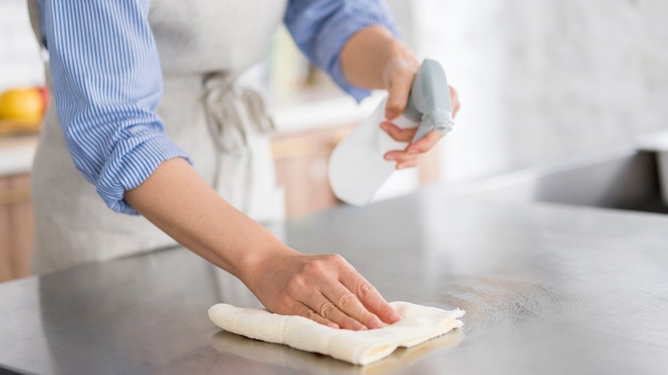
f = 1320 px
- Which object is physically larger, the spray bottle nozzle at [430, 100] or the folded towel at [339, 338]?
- the folded towel
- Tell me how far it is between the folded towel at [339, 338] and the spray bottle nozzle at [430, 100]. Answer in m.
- 0.41 m
